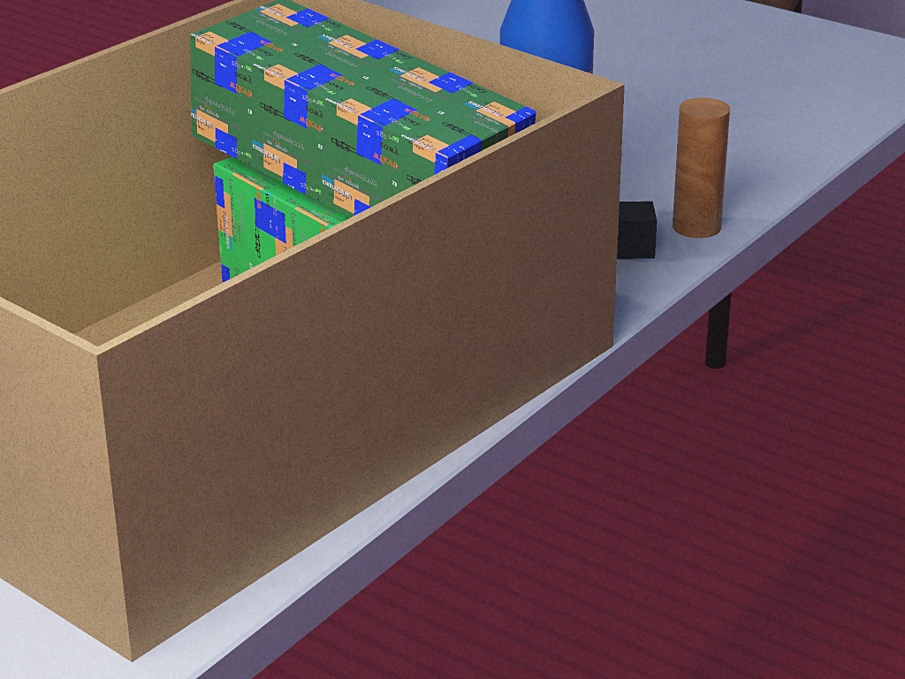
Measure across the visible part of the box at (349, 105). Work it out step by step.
Physical size ≈ 10.2 cm
Opposite edges: (309, 197), (379, 40)
Size in the image = √((379 − 309)² + (197 − 40)²) = 172 px
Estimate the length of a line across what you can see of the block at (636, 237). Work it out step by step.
Physical size ≈ 3.7 cm
Opposite edges: (636, 202), (636, 258)
Size in the image = 258 − 202 = 56 px
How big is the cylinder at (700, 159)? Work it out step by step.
Physical size ≈ 9.2 cm
Opposite edges: (696, 237), (705, 98)
Size in the image = √((705 − 696)² + (237 − 98)²) = 139 px
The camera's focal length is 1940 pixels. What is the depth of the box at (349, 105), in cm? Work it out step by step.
Depth = focal length × physical size / size in the image = 1940 × 10.2 / 172 = 115.0 cm
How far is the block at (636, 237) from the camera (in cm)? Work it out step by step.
Depth = focal length × physical size / size in the image = 1940 × 3.7 / 56 = 128.2 cm
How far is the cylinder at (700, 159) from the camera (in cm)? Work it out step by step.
Depth = focal length × physical size / size in the image = 1940 × 9.2 / 139 = 128.4 cm
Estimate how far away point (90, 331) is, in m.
1.176
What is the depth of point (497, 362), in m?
1.072
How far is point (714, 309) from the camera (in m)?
2.581
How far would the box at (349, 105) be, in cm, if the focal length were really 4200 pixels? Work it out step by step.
Depth = focal length × physical size / size in the image = 4200 × 10.2 / 172 = 249.1 cm
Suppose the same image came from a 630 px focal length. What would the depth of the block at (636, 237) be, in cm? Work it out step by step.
Depth = focal length × physical size / size in the image = 630 × 3.7 / 56 = 41.6 cm
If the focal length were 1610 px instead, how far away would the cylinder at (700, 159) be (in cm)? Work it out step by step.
Depth = focal length × physical size / size in the image = 1610 × 9.2 / 139 = 106.6 cm
